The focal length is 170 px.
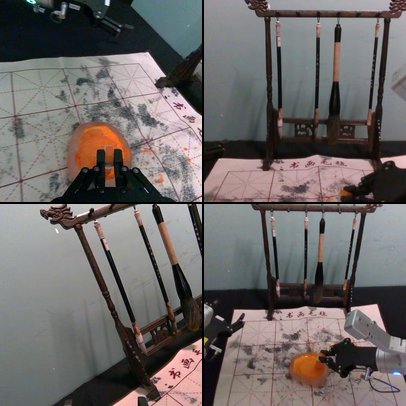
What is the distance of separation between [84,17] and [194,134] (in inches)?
17.38

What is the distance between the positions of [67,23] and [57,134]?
0.346 meters

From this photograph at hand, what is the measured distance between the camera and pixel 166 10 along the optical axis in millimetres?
521

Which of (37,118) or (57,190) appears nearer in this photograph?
(57,190)

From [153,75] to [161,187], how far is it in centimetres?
25.5

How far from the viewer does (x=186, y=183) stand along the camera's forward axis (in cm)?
24.6

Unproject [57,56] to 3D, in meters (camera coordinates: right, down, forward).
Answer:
(-0.098, -0.100, 0.370)

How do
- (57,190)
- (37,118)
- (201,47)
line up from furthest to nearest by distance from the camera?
(201,47)
(37,118)
(57,190)

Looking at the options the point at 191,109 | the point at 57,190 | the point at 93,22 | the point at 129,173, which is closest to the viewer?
the point at 129,173

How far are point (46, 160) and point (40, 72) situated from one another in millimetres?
177

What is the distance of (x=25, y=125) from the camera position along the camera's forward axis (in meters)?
0.254

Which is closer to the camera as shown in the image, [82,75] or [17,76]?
[17,76]

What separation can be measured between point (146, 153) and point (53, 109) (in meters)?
0.172

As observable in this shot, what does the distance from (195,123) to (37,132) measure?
0.288 metres

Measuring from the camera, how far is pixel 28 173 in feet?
0.704

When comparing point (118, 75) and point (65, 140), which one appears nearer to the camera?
point (65, 140)

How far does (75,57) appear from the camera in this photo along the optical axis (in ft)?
1.248

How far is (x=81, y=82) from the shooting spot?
1.106ft

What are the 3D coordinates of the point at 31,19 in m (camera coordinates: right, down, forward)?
(-0.184, -0.214, 0.435)

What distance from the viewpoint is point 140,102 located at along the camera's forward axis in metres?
0.337

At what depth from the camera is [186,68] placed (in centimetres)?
34.9

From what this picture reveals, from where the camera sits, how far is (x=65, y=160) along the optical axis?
0.235 meters

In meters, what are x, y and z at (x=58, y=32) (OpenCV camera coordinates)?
(-0.110, -0.178, 0.429)
